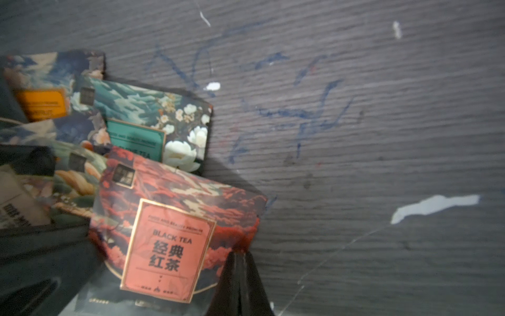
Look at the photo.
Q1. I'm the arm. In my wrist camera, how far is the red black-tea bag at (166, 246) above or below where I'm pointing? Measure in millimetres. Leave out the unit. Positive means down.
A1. -18

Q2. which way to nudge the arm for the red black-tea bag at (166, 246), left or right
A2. left

